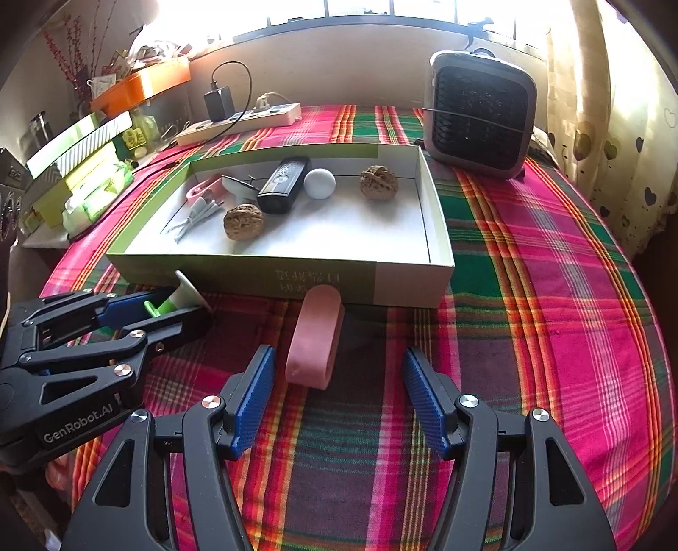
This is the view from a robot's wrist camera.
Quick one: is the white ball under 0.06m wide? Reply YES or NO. YES
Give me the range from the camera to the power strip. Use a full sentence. Seen from the camera, the power strip lies at a depth of 0.367m.
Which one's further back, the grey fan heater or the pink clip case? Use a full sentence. Of the grey fan heater and the pink clip case, the one with the larger depth is the grey fan heater.
